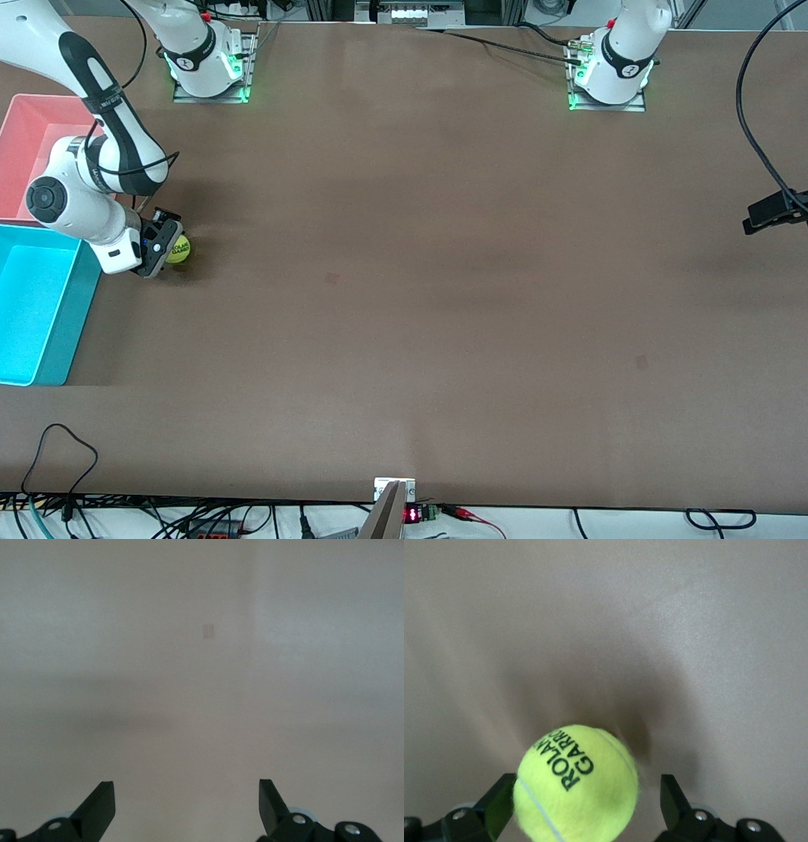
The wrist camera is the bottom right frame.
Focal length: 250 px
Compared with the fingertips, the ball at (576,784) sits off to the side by 0.004 meters to the left.
